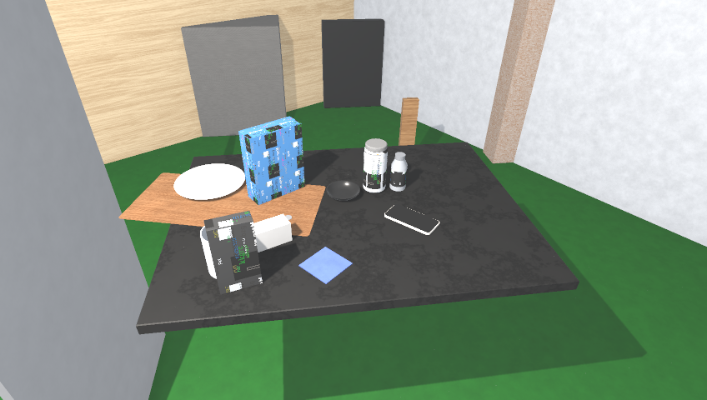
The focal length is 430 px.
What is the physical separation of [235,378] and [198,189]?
901mm

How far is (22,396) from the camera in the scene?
0.944 meters

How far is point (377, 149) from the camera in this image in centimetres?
119.0

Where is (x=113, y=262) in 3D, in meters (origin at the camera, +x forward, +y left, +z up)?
(1.448, 0.813, -0.214)

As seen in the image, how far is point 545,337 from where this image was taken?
194.2 cm

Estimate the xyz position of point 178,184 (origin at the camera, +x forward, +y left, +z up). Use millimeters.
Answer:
(1275, 522, 46)

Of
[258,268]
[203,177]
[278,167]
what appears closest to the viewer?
[258,268]

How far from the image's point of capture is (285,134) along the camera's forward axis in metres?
1.164

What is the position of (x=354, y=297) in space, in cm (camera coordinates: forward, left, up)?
(93.3, -0.3, -21.2)

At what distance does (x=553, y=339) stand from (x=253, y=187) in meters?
1.546

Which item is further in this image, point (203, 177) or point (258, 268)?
point (203, 177)

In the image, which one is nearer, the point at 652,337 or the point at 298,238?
the point at 298,238

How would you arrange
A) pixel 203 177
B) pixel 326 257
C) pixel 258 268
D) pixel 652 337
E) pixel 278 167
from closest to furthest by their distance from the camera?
pixel 258 268 < pixel 326 257 < pixel 278 167 < pixel 203 177 < pixel 652 337

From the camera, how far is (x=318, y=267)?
1.003 meters

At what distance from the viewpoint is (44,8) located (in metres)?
1.138

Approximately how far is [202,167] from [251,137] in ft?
1.128

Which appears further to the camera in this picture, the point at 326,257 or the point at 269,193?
the point at 269,193

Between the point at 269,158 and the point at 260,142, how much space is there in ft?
0.193

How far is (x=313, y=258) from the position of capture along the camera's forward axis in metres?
1.029

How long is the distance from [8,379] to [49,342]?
156 millimetres

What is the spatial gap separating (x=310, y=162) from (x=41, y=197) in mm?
739

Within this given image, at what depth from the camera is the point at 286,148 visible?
1187mm

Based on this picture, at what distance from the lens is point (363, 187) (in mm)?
1283
